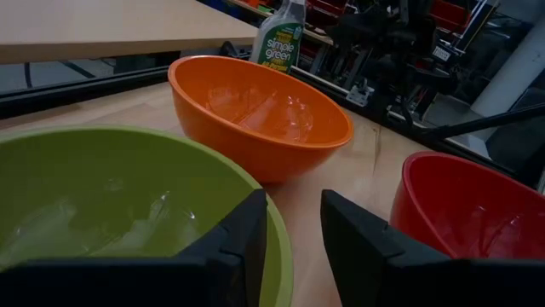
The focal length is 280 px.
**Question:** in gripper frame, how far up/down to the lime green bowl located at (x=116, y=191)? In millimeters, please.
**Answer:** The up/down move of the end effector in its own frame that lines it up with the lime green bowl located at (x=116, y=191) is 42 millimeters down.

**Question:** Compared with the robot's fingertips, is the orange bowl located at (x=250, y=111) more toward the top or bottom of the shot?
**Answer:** The orange bowl located at (x=250, y=111) is nearer the top of the shot than the robot's fingertips.

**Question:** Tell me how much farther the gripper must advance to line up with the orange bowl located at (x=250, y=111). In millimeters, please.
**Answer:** Roughly 319 millimeters ahead of the tips.

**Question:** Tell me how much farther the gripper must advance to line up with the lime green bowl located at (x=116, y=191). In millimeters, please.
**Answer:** Roughly 92 millimeters ahead of the tips.

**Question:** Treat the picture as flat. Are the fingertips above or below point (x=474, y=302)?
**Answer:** The fingertips appear above point (x=474, y=302) in the picture.

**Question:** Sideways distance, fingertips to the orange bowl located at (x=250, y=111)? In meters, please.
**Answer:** 0.047 meters left to line up with the orange bowl located at (x=250, y=111).

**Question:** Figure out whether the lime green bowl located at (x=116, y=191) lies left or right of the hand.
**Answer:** Left, that's it.

